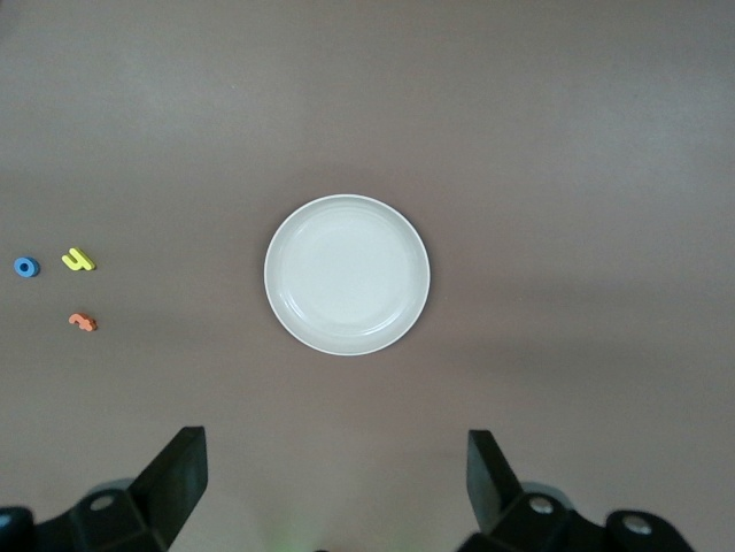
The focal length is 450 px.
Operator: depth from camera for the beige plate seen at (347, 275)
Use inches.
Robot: Maybe 21.8in.
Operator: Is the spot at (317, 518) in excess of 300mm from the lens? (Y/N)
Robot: Y
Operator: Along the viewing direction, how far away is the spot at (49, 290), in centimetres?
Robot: Roughly 57.2cm from the viewpoint.
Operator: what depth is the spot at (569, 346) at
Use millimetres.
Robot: The spot at (569, 346) sits about 571mm away.
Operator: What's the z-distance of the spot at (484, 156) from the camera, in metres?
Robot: Roughly 0.521m from the viewpoint.
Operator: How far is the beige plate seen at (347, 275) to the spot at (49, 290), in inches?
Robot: Best guess: 15.3in.
